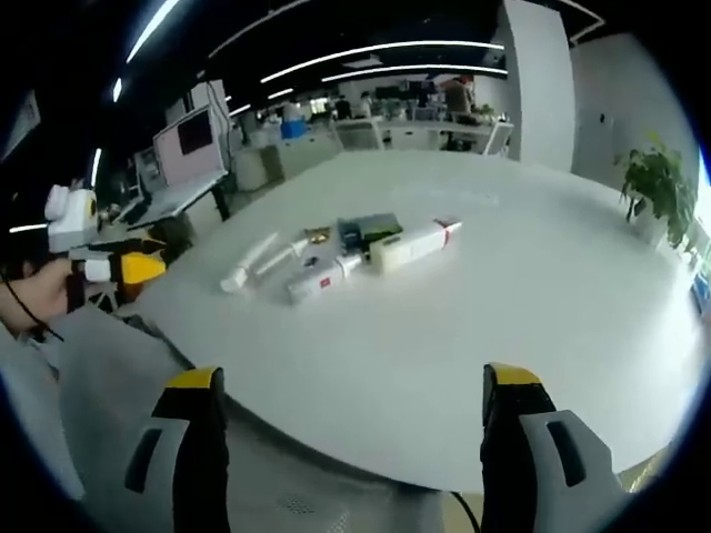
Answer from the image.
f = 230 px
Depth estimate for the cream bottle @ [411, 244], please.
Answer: Approx. 33.3 cm.
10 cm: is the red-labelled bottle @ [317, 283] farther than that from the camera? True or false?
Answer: True.
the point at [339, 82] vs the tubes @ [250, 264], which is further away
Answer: The point at [339, 82].
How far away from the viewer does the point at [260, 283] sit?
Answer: Approx. 36.9 cm.
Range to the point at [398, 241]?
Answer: Approx. 33.0 cm.
